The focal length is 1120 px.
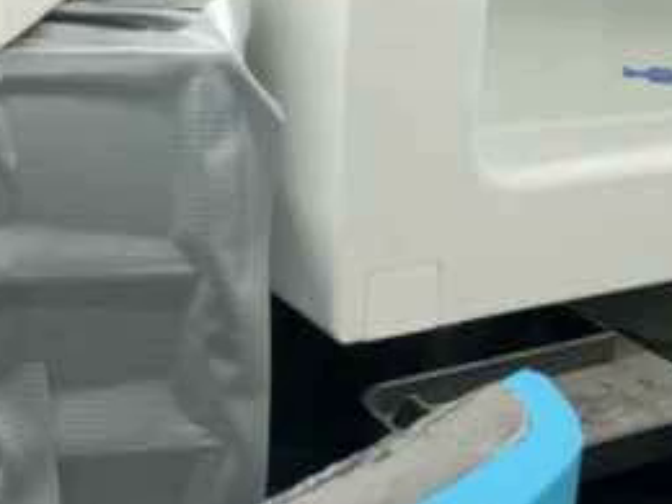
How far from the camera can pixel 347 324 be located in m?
0.244

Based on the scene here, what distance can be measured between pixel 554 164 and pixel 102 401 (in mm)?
117

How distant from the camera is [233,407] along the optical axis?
0.217 metres

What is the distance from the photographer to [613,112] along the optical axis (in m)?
0.312

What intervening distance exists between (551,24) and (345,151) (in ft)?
0.809

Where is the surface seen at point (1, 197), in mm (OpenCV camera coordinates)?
(-57, -9, 196)

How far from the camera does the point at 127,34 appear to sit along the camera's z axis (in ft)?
0.654

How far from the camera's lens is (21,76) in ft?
0.620

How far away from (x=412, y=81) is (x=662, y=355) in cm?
11.6

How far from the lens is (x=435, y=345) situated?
27.9cm

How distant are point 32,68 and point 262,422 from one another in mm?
80

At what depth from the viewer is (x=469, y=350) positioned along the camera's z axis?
0.920 feet

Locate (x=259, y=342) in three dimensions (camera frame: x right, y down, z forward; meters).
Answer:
(-0.014, 0.017, 0.215)

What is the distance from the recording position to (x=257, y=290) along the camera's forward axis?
212 millimetres

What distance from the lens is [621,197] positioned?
0.268 m

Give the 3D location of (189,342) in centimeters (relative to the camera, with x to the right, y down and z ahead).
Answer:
(-2.7, 1.7, 21.1)

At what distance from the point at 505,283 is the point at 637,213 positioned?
0.040 meters
